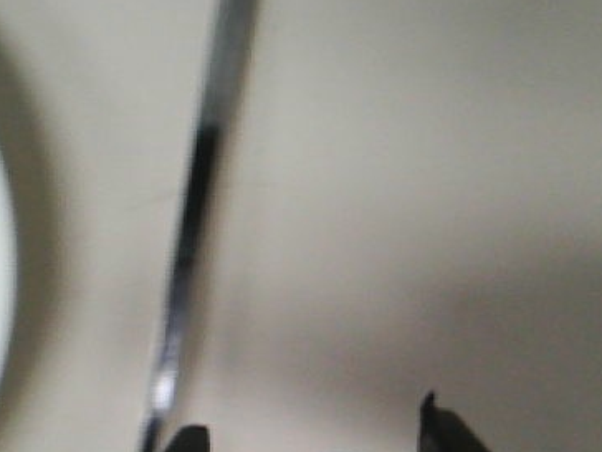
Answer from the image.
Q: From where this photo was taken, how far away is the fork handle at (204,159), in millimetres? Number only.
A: 203
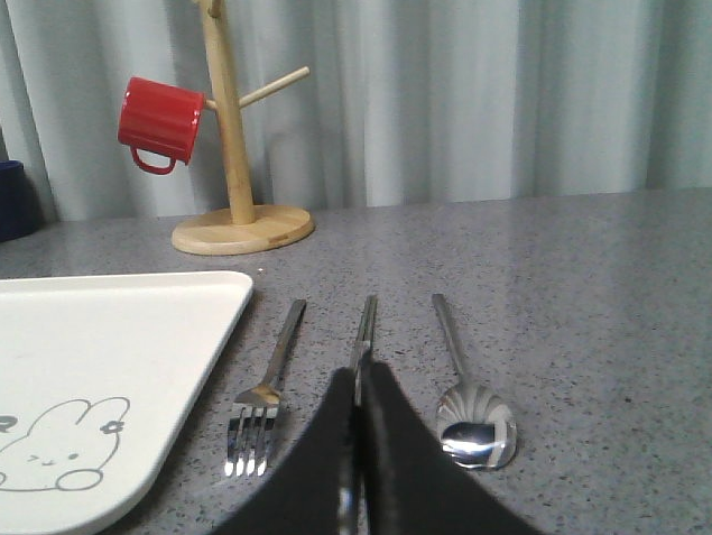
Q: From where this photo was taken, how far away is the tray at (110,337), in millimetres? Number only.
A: 382
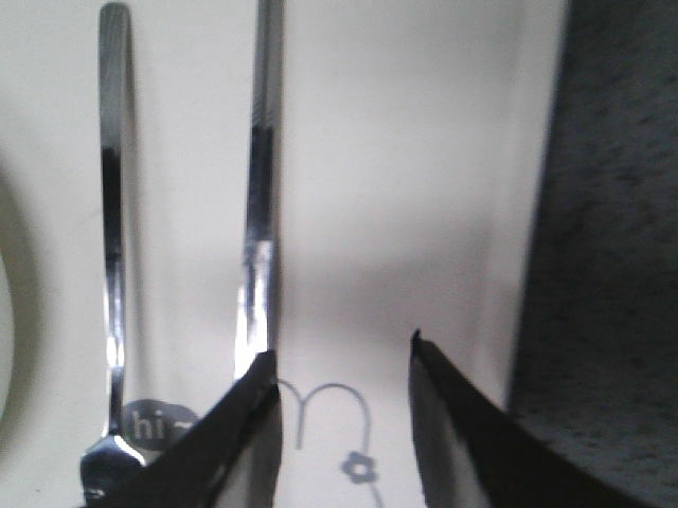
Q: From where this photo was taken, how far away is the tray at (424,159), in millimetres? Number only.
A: 160
